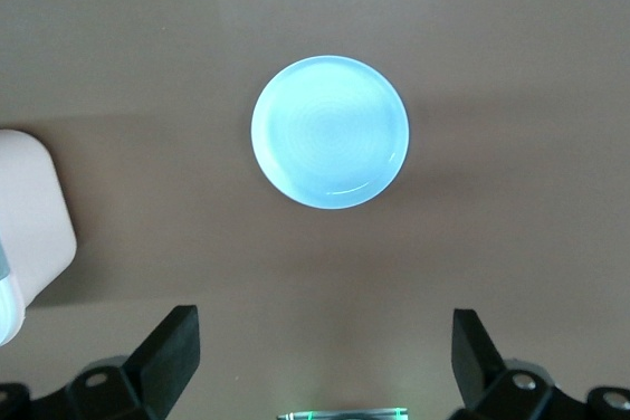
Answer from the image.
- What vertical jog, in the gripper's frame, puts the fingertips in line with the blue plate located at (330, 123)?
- Move the gripper 6.4cm up.
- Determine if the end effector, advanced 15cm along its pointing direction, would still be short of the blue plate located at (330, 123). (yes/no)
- yes
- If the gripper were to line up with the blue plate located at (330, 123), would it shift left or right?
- Looks like left.
